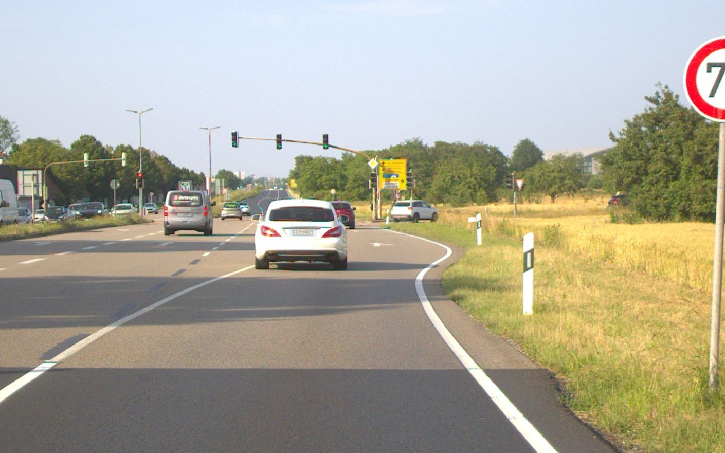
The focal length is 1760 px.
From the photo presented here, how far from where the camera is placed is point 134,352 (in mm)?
16988

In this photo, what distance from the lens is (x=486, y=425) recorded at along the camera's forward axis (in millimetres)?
11564

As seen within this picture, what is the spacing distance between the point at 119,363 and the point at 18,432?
186 inches

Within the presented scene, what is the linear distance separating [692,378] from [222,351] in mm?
4669

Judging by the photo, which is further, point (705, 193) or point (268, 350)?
point (705, 193)

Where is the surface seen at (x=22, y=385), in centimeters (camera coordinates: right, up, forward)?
(-269, -125, 1389)

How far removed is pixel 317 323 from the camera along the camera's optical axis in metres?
20.9

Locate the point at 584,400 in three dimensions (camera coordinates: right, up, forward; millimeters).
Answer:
(1696, -1325, 13518)

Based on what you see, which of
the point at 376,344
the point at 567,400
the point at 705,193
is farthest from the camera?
the point at 705,193

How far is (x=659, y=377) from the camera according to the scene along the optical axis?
47.7 ft

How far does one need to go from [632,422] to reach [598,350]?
5.01 meters

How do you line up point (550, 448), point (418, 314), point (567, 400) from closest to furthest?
point (550, 448)
point (567, 400)
point (418, 314)

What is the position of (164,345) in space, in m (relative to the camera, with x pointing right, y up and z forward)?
(-1.99, -1.19, 17.60)

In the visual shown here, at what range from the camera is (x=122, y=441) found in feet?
35.7

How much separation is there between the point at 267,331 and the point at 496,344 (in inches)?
109

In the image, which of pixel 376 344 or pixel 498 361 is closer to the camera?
pixel 498 361

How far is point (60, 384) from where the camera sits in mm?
13952

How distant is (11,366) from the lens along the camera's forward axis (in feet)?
50.7

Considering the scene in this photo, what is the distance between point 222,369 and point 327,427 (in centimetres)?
385

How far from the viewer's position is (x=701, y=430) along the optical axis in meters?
11.0

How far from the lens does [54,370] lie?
15.1 metres

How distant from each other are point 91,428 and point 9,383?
9.72 ft

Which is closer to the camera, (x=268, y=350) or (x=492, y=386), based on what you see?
(x=492, y=386)
